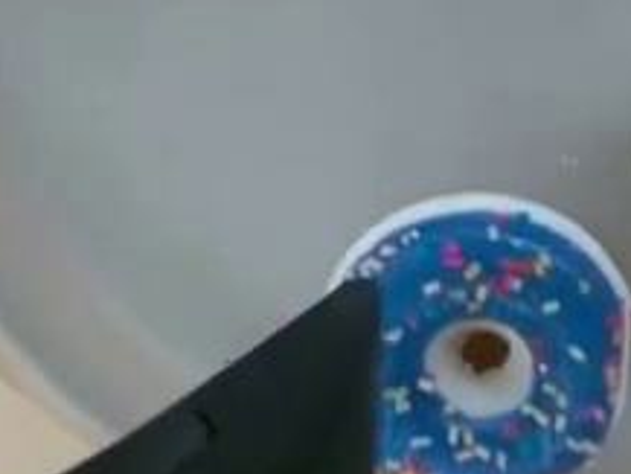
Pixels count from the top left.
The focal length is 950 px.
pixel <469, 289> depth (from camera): 13.8 centimeters.
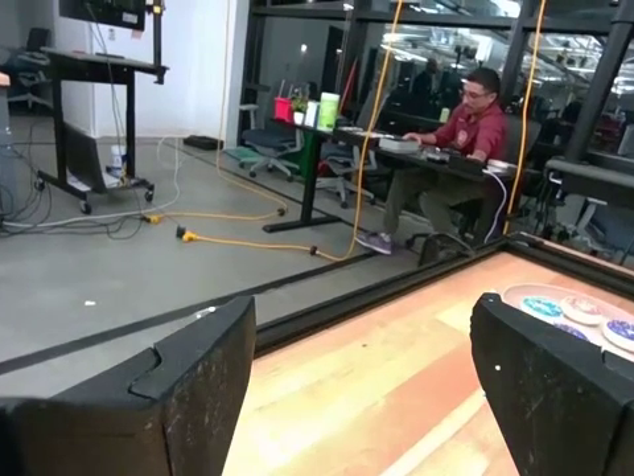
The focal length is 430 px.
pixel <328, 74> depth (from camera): 376.3 centimeters.
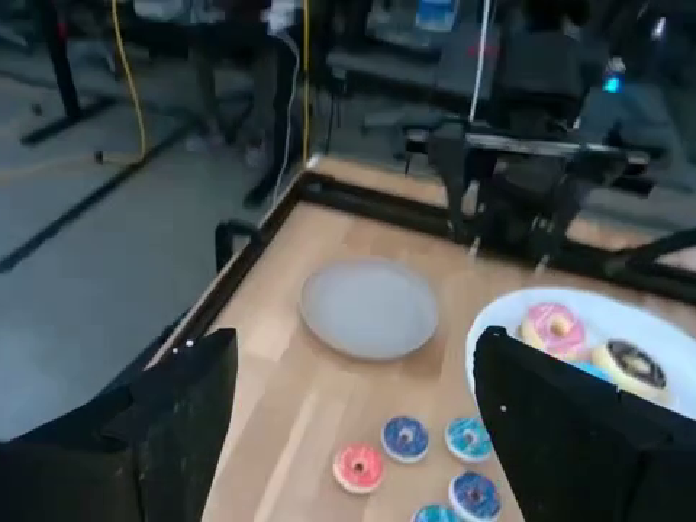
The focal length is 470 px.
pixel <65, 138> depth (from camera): 237.0 centimeters.
